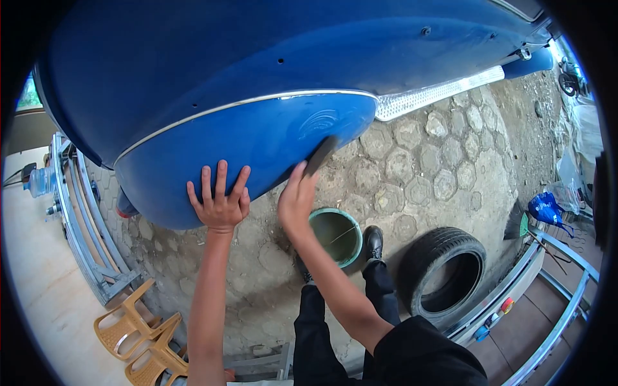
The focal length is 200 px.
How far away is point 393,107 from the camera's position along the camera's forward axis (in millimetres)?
721

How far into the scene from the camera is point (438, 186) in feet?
3.277

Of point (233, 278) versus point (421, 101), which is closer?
point (421, 101)

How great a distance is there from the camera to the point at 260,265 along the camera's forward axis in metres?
1.158

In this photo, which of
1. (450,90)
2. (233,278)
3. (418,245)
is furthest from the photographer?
(233,278)

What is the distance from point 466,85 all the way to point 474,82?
87mm

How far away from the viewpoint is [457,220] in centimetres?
102.3

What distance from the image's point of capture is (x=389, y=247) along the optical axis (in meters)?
1.089

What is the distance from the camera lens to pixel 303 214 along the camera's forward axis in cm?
34.2

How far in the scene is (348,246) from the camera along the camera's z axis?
1021 millimetres

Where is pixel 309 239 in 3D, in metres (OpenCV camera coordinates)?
(0.004, 0.067, 0.340)

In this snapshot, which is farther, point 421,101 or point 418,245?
point 418,245

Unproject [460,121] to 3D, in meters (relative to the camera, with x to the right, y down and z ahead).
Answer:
(0.967, -0.498, 0.892)

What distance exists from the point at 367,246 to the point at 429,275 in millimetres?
396

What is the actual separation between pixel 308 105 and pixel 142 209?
0.456 metres

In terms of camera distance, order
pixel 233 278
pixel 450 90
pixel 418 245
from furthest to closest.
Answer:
pixel 233 278 > pixel 418 245 > pixel 450 90

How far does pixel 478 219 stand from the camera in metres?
1.008

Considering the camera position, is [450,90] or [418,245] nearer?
[450,90]

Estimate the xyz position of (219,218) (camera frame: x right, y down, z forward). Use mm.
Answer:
(-158, 31, 334)

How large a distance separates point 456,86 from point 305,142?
0.994m

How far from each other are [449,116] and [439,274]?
1087 mm

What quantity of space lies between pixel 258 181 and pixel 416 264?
3.232ft

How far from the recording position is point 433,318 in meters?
0.885
